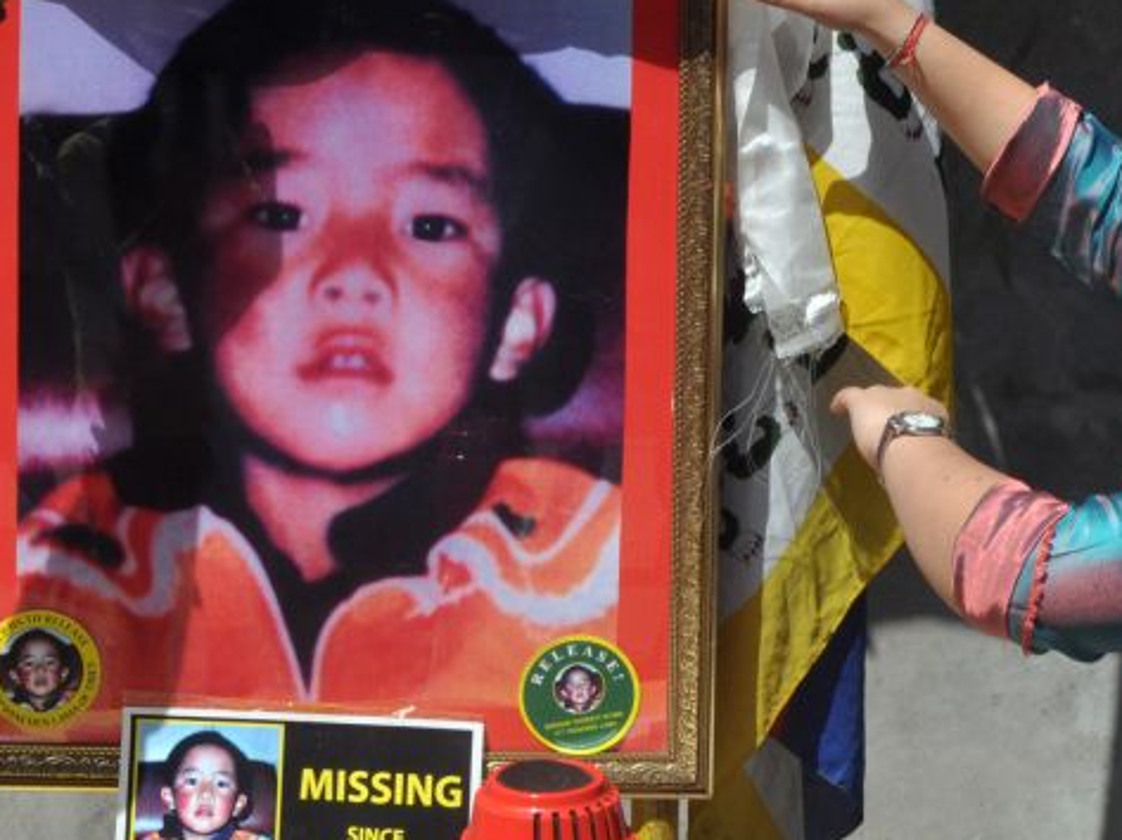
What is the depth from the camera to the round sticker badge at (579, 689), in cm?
220.5
